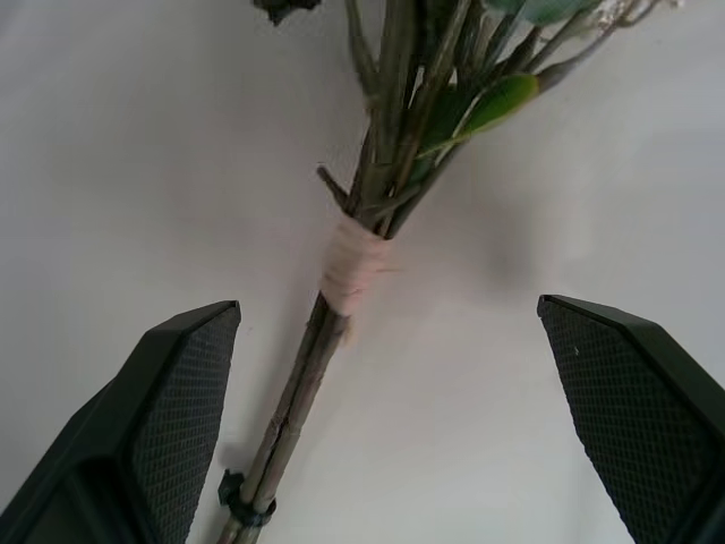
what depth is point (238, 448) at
Looks like 14.1 centimeters.
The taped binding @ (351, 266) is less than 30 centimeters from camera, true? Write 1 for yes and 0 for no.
1
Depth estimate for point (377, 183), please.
It's about 9.5 centimeters away.
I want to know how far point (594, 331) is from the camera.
8.3 centimeters from the camera.
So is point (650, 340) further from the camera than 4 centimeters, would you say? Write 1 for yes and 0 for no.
1
